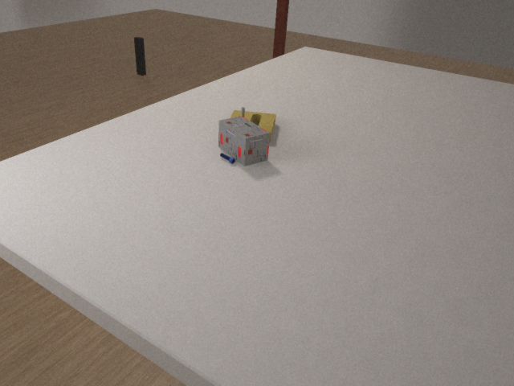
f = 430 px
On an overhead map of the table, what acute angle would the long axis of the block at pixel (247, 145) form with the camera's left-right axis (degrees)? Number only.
56

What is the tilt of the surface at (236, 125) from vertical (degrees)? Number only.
89

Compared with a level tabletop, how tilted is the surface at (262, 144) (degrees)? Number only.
90

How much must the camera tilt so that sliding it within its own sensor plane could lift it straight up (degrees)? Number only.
31

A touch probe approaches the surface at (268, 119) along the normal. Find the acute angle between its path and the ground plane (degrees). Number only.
90

